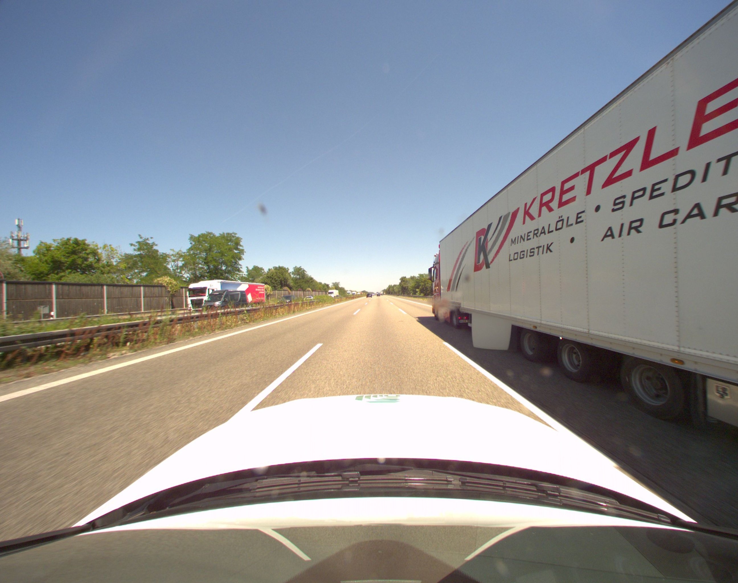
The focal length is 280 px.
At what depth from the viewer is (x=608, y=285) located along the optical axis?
3693mm

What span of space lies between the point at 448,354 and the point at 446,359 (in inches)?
20.7

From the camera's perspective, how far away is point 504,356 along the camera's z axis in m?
6.21

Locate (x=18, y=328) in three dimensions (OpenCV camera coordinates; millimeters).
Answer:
(-7608, 813, 5907)

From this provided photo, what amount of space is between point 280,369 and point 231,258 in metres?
52.5

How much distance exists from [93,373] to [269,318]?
38.2 feet

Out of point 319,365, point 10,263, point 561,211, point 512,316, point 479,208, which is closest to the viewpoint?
point 561,211

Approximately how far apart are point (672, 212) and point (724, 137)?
27.2 inches

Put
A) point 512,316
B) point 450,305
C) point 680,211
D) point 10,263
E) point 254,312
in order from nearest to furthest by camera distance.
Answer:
point 680,211, point 512,316, point 450,305, point 254,312, point 10,263

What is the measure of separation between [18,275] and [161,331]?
29.2 meters

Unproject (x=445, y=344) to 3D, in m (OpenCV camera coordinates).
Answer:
(1.99, 1.52, 7.71)

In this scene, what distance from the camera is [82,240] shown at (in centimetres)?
3235

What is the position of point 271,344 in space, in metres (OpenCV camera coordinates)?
(-2.99, 1.57, 8.02)

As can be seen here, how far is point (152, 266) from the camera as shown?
43603 millimetres

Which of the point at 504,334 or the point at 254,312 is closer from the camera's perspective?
the point at 504,334

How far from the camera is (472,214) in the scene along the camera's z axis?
877cm

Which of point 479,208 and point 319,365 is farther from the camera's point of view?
point 479,208

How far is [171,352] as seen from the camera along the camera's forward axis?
7232 mm

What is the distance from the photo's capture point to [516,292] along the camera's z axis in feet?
20.3

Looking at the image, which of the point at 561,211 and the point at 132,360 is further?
the point at 132,360

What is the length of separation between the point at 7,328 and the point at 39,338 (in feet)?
1.86

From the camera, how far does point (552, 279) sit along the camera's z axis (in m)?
4.86

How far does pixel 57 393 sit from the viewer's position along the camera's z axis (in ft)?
14.1
